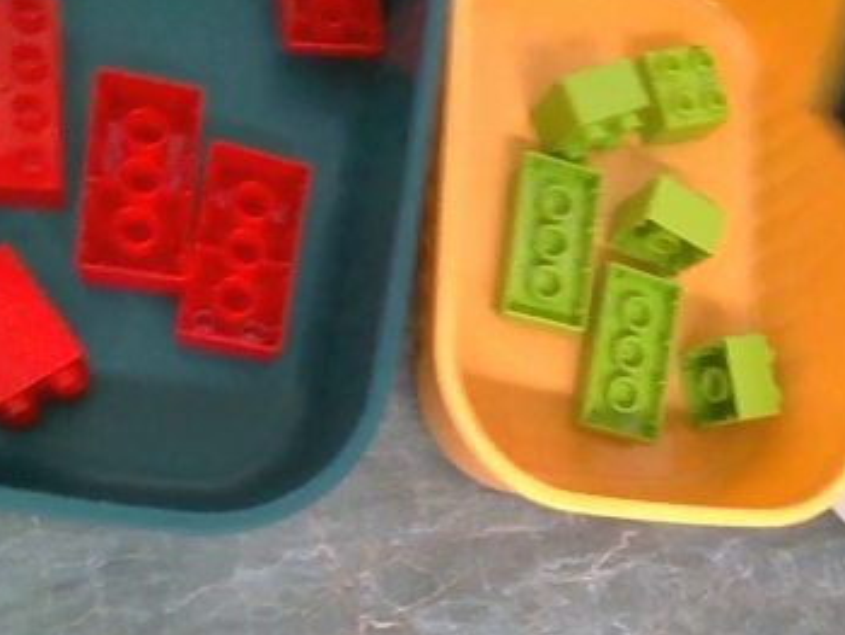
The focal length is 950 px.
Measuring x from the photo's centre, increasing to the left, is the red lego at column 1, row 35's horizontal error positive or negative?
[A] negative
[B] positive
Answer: B
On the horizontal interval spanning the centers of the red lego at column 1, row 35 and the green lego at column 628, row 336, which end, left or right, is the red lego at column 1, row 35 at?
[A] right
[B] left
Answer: B
